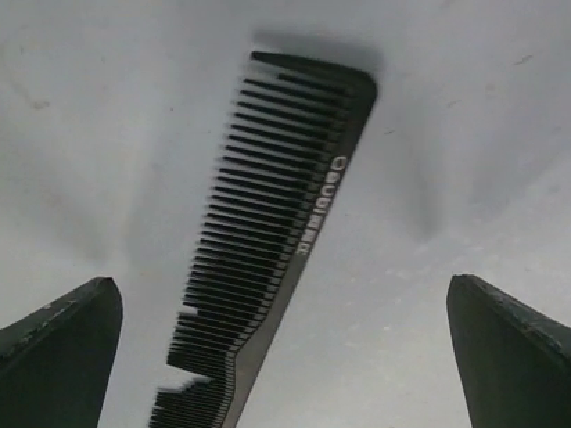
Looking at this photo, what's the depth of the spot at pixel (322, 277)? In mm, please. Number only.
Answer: 165
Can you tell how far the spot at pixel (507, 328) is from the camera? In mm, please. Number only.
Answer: 110
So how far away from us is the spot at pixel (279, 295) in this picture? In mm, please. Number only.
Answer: 167
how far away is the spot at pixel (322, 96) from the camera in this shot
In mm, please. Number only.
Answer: 134
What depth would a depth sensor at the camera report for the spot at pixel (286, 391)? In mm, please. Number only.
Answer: 191
